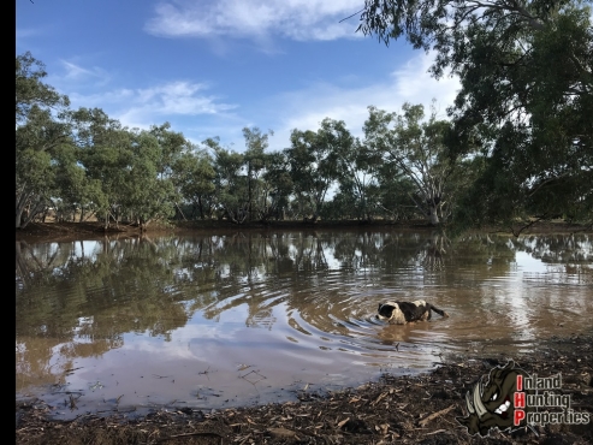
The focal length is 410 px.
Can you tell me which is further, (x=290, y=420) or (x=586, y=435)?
(x=290, y=420)

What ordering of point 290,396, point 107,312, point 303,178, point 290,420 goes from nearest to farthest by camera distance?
point 290,420 → point 290,396 → point 107,312 → point 303,178

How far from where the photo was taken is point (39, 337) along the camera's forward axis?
6545mm

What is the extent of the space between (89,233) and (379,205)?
1122 inches

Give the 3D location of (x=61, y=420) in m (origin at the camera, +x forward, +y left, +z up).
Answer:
(3.68, 2.06, -1.74)

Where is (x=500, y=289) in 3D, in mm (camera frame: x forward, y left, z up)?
(9745, -4977, -1625)

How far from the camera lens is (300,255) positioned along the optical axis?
62.5 feet

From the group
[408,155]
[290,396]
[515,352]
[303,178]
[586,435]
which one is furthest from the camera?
[303,178]

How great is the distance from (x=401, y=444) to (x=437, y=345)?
10.6 feet

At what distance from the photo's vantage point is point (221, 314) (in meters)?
7.91

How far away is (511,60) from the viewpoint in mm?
7156

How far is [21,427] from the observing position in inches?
134

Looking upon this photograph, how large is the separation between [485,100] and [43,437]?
284 inches

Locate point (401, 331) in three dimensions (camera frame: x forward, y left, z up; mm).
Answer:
(6411, -1660, -1726)

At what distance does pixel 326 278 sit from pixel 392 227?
111 feet

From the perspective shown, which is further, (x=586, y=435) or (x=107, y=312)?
(x=107, y=312)

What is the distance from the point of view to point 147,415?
3697 millimetres

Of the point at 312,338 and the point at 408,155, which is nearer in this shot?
the point at 312,338

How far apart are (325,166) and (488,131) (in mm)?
39239

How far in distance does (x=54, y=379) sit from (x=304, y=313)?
4.21 metres

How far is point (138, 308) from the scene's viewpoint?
849 cm

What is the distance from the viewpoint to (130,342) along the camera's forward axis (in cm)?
624

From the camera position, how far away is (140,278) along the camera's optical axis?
1243 cm
